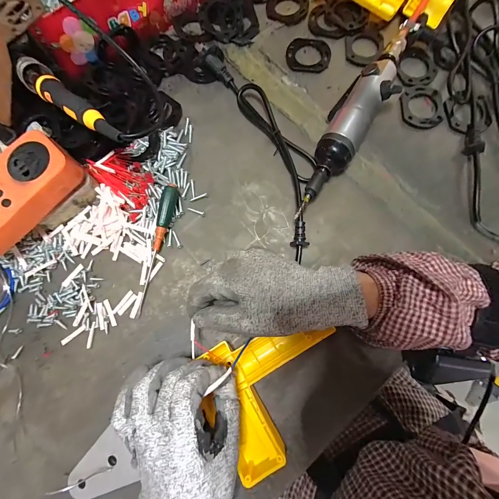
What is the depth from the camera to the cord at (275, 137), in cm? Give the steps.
Opposite edges: (212, 43), (308, 245)
Real size across the line of sight ~ 26.3 cm
Apparent size = sqrt((308 - 212)**2 + (245 - 43)**2) = 224 px
Focal length ~ 270 px
Depth = focal length * real size / apparent size = 270 * 26.3 / 224 = 31.7 cm
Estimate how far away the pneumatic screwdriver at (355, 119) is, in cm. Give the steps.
Opposite edges: (413, 22), (294, 218)
Real size across the line of sight ~ 27.0 cm
Apparent size = sqrt((413 - 294)**2 + (218 - 22)**2) = 229 px
Depth = focal length * real size / apparent size = 270 * 27.0 / 229 = 31.8 cm
